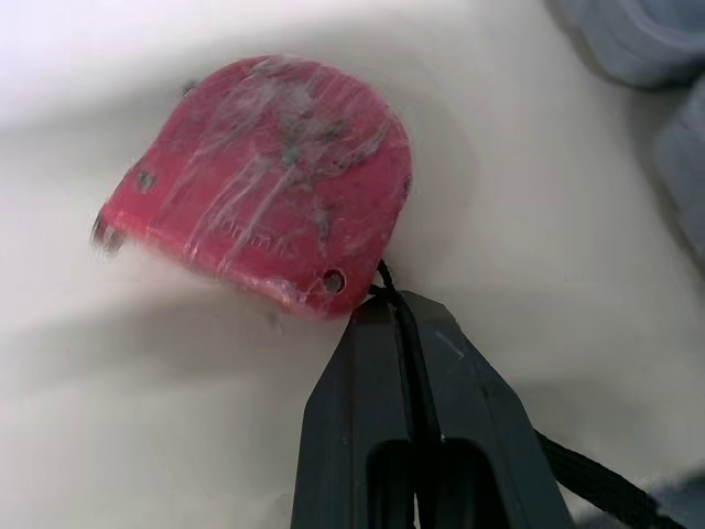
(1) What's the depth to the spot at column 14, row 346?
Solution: 9.5 centimeters
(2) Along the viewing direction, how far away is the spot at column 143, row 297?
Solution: 9.9 centimeters
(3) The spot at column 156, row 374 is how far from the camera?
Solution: 9.4 centimeters
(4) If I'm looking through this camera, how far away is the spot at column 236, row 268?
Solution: 8.2 centimeters
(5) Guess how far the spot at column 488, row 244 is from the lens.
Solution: 10.7 centimeters
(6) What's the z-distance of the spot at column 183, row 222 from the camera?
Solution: 8.3 centimeters
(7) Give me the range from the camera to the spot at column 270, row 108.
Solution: 9.2 centimeters
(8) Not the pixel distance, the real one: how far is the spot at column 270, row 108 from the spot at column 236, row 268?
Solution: 3.6 centimeters
